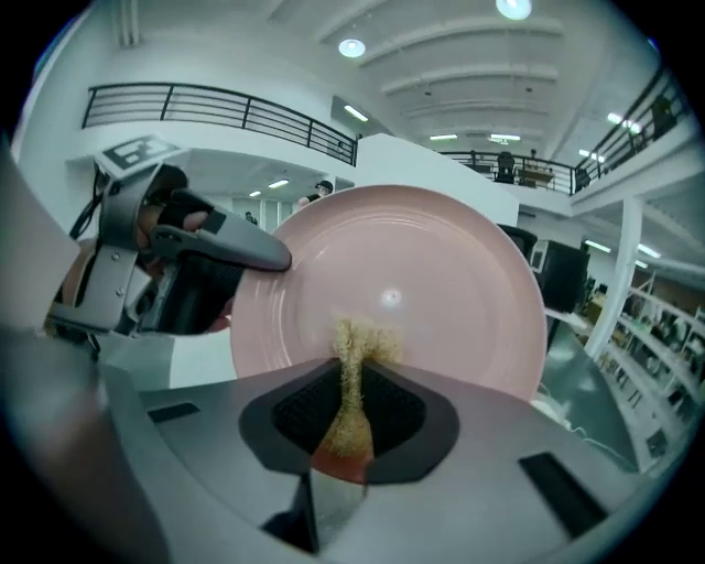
> Quick one: depth of the point at (340, 407)?
It's roughly 0.10 meters from the lens.
> In terms of distance to the camera, which is greater: the point at (382, 142) or the flat tan sponge located at (355, 358)?
The point at (382, 142) lies farther out.
> Camera distance of the point at (231, 204)?
I'd estimate 4.85 meters.
